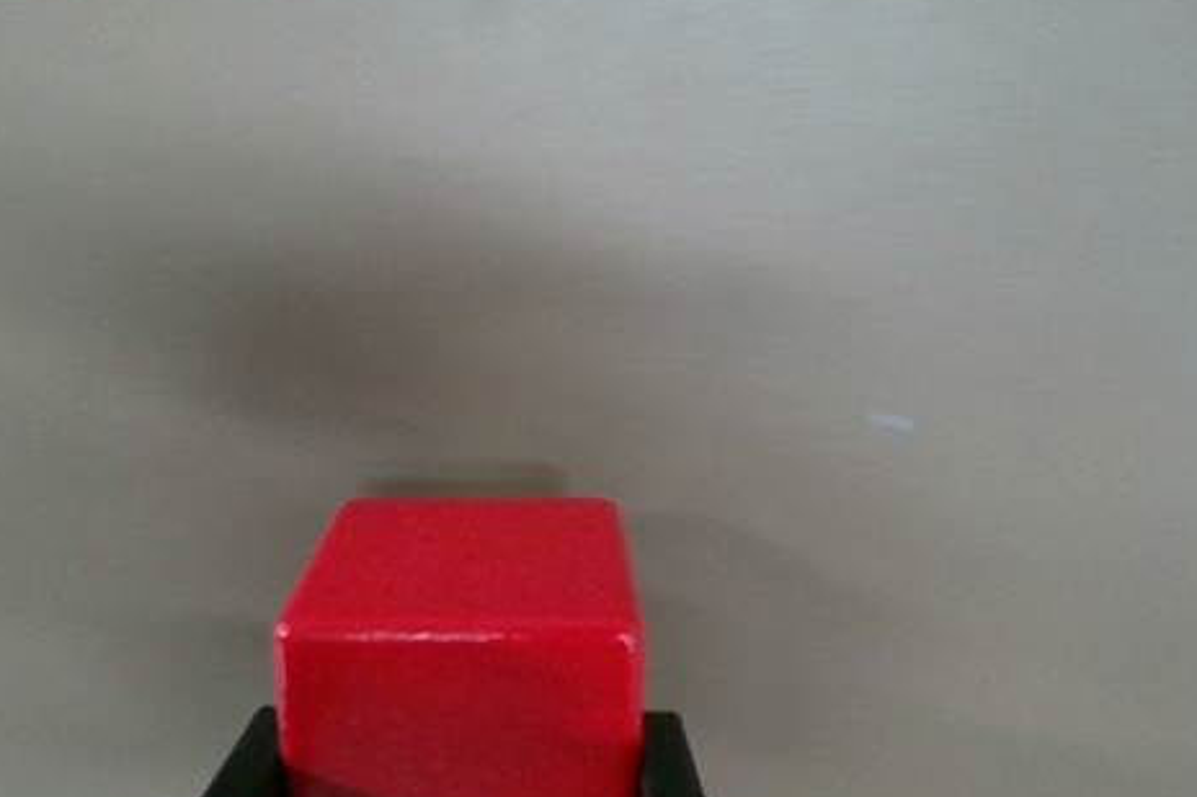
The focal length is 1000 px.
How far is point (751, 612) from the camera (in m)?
0.21
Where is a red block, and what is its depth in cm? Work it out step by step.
Pixel: (455, 633)
Opposite edges: (279, 711), (641, 711)
Apparent size = 641 - 279 = 362 px
Physical size: about 5.0 cm
Depth = focal length * physical size / apparent size = 1000 * 5.0 / 362 = 13.8 cm
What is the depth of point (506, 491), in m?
0.20
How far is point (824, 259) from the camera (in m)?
0.19
